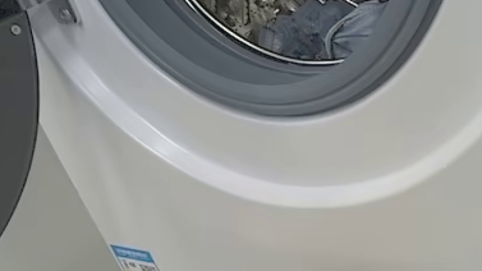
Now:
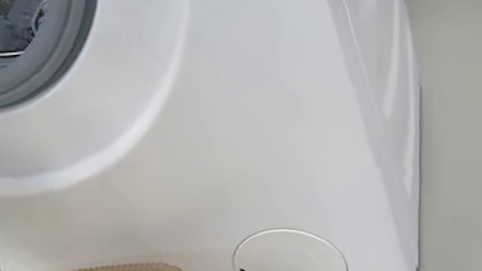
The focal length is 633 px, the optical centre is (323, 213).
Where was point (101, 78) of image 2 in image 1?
[396, 111]
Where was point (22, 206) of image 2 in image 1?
[271, 213]
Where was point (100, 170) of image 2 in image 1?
[360, 199]
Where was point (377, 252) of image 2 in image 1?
out of view
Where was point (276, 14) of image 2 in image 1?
out of view
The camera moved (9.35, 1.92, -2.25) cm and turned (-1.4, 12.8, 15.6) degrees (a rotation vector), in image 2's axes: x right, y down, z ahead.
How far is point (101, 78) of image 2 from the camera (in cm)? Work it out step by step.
In image 1: (396, 111)
Lens distortion: small
Corrected for the turn = (396, 111) rotated by (1.4, -12.8, -15.6) degrees = (223, 98)
Disparity in x = 223 − 101 = 122 px
Pixels from centre = 223 − 323 = -100 px
Depth = (focal length × move right − pixels from centre × move ahead) ÷ disparity = (633 × 9.35 − (-100) × (-2.25)) ÷ 122 = (5918.55 − 225) ÷ 122 = 5693.55 ÷ 122 = 46.7 cm
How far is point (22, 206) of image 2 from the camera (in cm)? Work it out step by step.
In image 1: (271, 213)
Lens distortion: small
Corrected for the turn = (271, 213) rotated by (1.4, -12.8, -15.6) degrees = (125, 232)
Disparity in x = 125 − 22 = 103 px
Pixels from centre = 125 − 323 = -198 px
Depth = (focal length × move right − pixels from centre × move ahead) ÷ disparity = (633 × 9.35 − (-198) × (-2.25)) ÷ 103 = (5918.55 − 445.5) ÷ 103 = 5473.05 ÷ 103 = 53.1 cm
